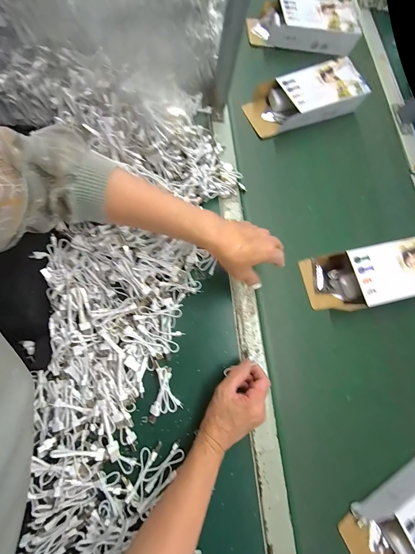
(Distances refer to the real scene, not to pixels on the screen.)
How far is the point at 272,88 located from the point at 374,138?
0.908 ft

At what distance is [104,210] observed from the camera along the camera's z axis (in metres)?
0.26

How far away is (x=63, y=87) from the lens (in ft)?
1.24

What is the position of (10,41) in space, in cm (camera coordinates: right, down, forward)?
(-30.0, -36.0, 37.7)

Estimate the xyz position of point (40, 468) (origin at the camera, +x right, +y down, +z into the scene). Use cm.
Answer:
(-21.6, 24.8, 31.9)

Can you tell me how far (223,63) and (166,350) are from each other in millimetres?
500

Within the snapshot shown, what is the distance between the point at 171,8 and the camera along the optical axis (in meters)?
0.43

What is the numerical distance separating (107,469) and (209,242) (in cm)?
33.6

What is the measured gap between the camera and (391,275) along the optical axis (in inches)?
16.55

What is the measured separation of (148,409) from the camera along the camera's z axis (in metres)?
0.36

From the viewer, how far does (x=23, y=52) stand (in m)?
0.38

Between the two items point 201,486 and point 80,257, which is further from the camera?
point 80,257

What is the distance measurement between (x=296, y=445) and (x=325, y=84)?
0.73 metres

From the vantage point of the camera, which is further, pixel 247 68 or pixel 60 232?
pixel 247 68

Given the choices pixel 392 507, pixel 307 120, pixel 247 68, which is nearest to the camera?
pixel 392 507

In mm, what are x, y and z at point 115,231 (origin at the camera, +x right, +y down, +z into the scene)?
(-142, -70, 380)

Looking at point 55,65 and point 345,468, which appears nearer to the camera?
point 55,65

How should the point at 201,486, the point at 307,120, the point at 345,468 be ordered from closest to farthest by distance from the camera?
the point at 201,486 → the point at 345,468 → the point at 307,120

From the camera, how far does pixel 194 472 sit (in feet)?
0.97

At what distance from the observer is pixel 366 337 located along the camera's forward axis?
1.732 feet

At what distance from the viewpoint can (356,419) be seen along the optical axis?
1.547ft

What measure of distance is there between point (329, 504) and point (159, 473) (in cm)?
29.1

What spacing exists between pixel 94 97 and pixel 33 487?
0.55 metres
